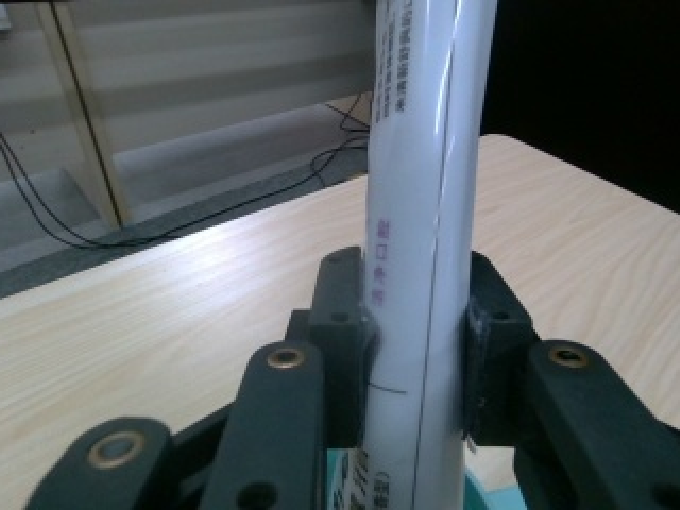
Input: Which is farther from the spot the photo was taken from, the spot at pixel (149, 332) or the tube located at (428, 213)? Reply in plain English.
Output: The spot at pixel (149, 332) lies farther out.
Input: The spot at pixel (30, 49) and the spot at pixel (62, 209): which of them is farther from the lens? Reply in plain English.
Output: The spot at pixel (62, 209) is deeper.
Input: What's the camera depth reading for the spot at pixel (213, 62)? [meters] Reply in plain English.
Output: 1.407 metres, roughly.
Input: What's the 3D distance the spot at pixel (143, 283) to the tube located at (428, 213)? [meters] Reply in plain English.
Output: That's roughly 0.293 metres.
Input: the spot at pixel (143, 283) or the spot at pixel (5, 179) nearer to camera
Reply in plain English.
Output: Closer: the spot at pixel (143, 283)
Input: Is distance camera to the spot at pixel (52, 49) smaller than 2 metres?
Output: yes
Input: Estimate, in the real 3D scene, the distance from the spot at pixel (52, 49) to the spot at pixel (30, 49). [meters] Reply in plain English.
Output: Just about 0.044 metres.
